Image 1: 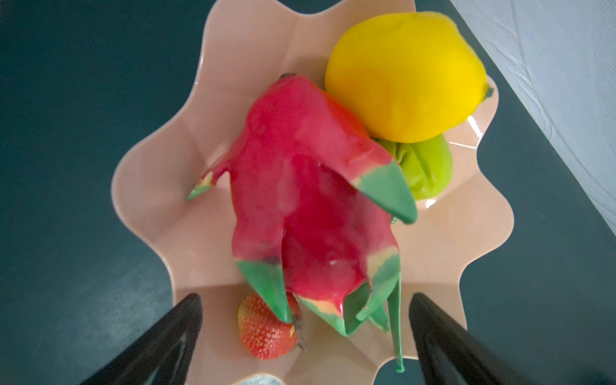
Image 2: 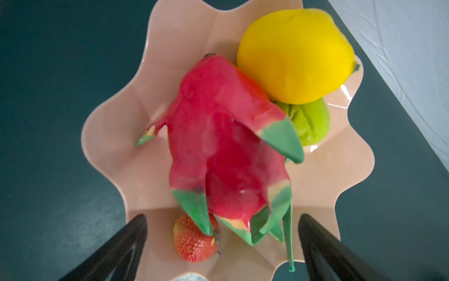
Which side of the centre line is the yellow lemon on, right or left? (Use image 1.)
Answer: right
